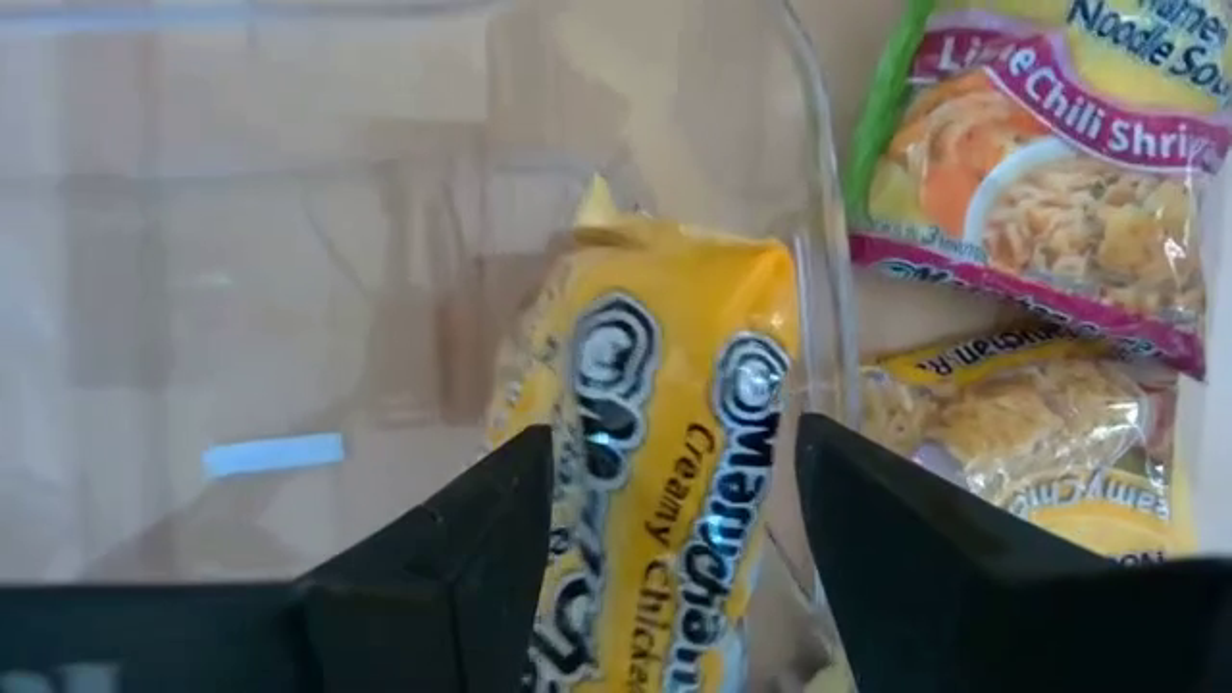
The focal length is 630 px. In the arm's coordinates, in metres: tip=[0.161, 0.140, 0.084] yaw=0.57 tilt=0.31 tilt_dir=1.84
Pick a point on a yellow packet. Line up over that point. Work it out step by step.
Yellow packet: pixel (665, 443)
Going straight down, the gripper lands at: (677, 450)
Offset right in the image ≈ -0.004 m
Offset up in the image ≈ 0.004 m
Image right, in the arm's axes = (cos(yaw), sin(yaw)) = (cos(0.57), sin(0.57)) = (0.842, 0.540)
Image up, in the arm's axes = (-sin(yaw), cos(yaw)) = (-0.540, 0.842)
Move = offset right × image right + offset up × image up = -0.004 × (0.842, 0.540) + 0.004 × (-0.540, 0.842) = (-0.006, 0.001) m
Target = tip + move = (0.161, 0.140) + (-0.006, 0.001) = (0.155, 0.141) m
Length of the move = √((-0.006)² + 0.001²) = 0.006 m
Lined up already (within 0.02 m)? 0.006 < 0.02, so yes
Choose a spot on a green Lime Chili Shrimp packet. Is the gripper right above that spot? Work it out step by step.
Green Lime Chili Shrimp packet: pixel (1050, 176)
Going straight down, the gripper lands at: (677, 450)
Offset right in the image ≈ 0.107 m
Offset up in the image ≈ 0.059 m
Image right, in the arm's axes = (cos(yaw), sin(yaw)) = (cos(0.57), sin(0.57)) = (0.842, 0.540)
Image up, in the arm's axes = (-sin(yaw), cos(yaw)) = (-0.540, 0.842)
Move = offset right × image right + offset up × image up = 0.107 × (0.842, 0.540) + 0.059 × (-0.540, 0.842) = (0.058, 0.107) m
Target = tip + move = (0.161, 0.140) + (0.058, 0.107) = (0.219, 0.247) m
Length of the move = √(0.058² + 0.107²) = 0.122 m
Lined up (within 0.02 m)? 0.122 ≥ 0.02, so no
